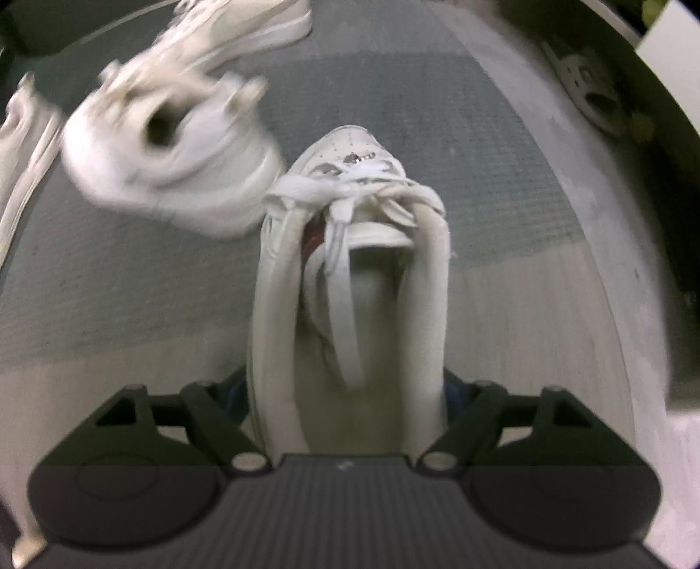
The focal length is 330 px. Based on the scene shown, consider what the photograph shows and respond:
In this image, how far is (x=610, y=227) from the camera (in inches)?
11.29

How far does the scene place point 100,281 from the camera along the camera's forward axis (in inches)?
8.83

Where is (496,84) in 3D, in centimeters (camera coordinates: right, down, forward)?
(19.2, -26.7, 32.2)

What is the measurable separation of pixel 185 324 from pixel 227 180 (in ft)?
0.366

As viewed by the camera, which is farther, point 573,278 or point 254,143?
point 573,278

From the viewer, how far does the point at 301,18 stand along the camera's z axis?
31.2 centimetres

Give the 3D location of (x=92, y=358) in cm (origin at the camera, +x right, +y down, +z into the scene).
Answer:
(-21.7, 5.7, 20.8)

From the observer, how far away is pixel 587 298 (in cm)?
25.4

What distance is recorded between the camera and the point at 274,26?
29.9cm

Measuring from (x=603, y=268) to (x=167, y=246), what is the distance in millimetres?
428

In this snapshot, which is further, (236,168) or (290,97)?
(290,97)

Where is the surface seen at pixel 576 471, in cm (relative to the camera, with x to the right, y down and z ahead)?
(5.0, 3.9, 4.9)

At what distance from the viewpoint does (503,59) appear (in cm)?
34.9

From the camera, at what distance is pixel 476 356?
233 mm

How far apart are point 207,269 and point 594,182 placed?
17.34 inches

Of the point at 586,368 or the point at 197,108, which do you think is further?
the point at 586,368

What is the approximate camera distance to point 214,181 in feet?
0.674

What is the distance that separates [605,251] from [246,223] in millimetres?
371

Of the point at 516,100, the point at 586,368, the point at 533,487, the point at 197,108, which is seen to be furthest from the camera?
the point at 516,100

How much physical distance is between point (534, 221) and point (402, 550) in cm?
30.5

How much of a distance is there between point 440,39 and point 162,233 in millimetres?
426

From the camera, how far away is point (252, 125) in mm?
197

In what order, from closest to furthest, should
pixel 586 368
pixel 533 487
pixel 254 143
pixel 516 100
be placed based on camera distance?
pixel 533 487 → pixel 254 143 → pixel 586 368 → pixel 516 100
